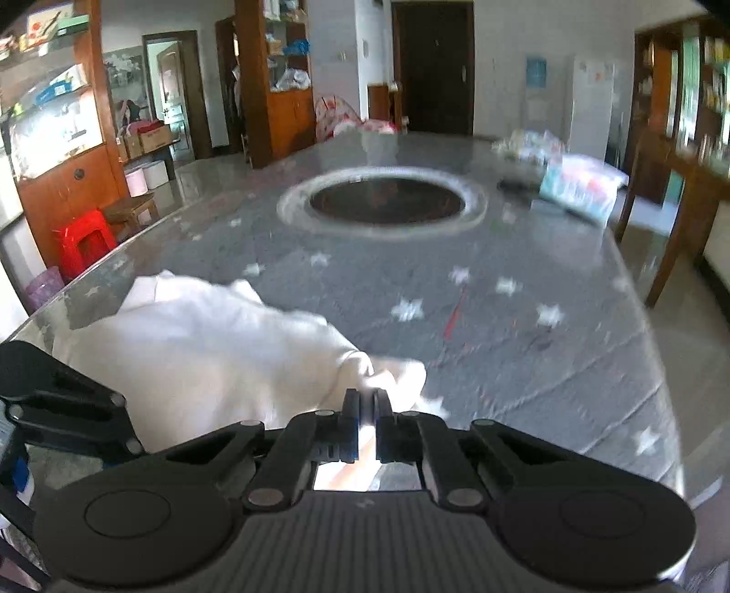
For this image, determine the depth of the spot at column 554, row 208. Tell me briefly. About 1.4 ft.
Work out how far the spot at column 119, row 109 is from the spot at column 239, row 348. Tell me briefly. Estimated: 16.3 ft.
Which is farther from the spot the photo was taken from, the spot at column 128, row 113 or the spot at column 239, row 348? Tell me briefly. I think the spot at column 128, row 113.
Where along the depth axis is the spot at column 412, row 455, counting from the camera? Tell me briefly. Depth: 0.3 ft.
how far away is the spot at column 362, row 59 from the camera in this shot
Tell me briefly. The spot at column 362, row 59 sits about 9.6 ft away.
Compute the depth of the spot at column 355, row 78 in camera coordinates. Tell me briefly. The depth is 9.9 ft.
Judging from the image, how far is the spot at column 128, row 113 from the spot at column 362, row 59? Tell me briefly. That's roughly 10.2 ft.
